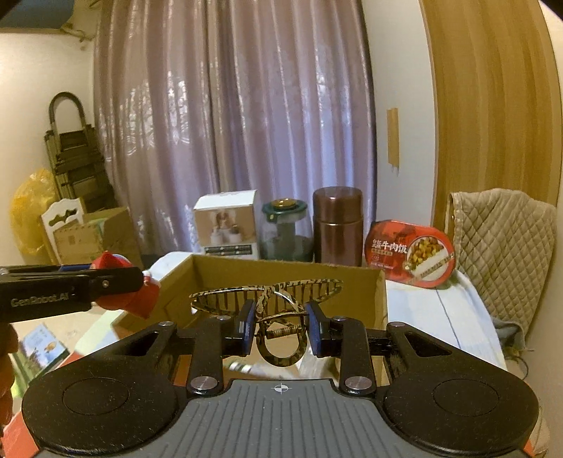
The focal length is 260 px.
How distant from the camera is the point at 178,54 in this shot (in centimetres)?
119.2

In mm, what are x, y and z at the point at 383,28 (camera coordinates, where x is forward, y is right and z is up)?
(704, 399, 832)

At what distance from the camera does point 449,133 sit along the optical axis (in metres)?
0.49

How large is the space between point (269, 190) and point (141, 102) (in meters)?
1.03

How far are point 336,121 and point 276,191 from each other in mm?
525

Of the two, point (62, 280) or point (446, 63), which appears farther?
point (446, 63)

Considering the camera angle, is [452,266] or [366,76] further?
[366,76]

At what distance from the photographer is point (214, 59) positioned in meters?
1.14

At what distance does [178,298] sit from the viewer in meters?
0.42

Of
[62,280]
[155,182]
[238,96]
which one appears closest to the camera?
[62,280]

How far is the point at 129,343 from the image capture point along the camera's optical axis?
0.236 feet

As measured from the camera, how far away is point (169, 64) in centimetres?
122.1

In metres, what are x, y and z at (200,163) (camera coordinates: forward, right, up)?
(1.487, -0.485, 0.482)

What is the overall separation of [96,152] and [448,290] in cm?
221.0

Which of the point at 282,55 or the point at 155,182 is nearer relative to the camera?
the point at 282,55

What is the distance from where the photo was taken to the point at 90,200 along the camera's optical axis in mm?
1482

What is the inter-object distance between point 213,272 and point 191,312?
9.0 centimetres

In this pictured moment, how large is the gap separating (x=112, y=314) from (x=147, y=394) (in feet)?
1.92

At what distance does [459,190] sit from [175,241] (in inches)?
67.17

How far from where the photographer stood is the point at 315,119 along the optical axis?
1251mm

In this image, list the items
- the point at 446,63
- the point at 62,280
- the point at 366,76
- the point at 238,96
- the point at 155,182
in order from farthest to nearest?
the point at 155,182 → the point at 238,96 → the point at 366,76 → the point at 446,63 → the point at 62,280

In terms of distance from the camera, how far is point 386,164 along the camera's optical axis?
1057mm

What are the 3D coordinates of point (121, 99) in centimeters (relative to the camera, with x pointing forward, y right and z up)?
(136.4, -109.3, 98.8)
